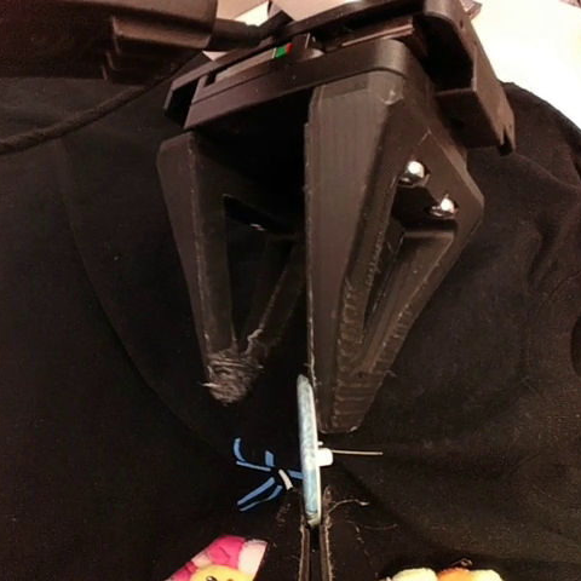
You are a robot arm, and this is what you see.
If pixel size alone were used to judge real size, would that method underestimate or overestimate the brooch at (306, 442) relative to the blue starburst at (269, 459)?

overestimate

Does the blue starburst at (269, 459) miss out on being the less distant of it and the brooch at (306, 442) from the lens?

yes

Reading the photo left to right like a line of English text, do you come to the shirt at (500, 364) after or before the photo's centre?

after

